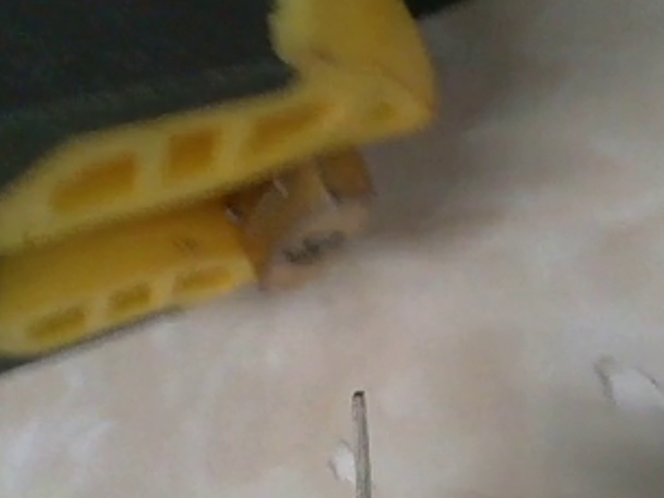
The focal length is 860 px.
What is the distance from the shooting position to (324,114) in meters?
0.11

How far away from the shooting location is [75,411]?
8.28 inches

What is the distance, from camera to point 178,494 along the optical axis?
6.85 inches

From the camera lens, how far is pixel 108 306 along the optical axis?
0.421ft

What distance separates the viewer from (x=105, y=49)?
3.33 inches

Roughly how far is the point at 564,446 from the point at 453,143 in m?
0.06

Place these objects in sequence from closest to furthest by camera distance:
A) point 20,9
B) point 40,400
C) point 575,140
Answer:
1. point 20,9
2. point 575,140
3. point 40,400

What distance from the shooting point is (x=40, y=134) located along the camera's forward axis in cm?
8.1

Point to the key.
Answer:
(361,488)

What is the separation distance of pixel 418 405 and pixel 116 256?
0.185 ft

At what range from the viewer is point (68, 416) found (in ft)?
0.69

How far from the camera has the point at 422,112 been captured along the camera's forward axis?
11.9cm

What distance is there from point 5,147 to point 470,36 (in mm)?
114

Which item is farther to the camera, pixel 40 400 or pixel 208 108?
pixel 40 400

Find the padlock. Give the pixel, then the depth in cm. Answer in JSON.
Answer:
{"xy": [306, 221], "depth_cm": 11.8}

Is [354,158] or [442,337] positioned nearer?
[354,158]

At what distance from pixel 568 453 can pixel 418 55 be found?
61 mm

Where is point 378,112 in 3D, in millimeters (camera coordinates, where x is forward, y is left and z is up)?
(113, -6, 18)

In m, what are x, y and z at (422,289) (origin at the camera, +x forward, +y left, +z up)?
(0.154, -0.016, -0.007)
